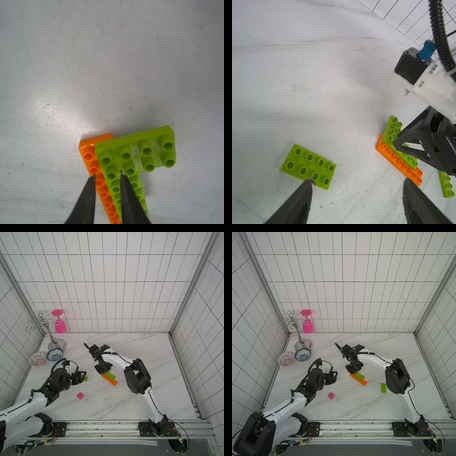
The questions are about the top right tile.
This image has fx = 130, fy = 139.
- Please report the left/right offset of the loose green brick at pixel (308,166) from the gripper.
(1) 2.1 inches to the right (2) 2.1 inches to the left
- 2
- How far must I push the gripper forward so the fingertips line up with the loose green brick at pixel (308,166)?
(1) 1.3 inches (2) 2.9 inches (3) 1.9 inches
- 3
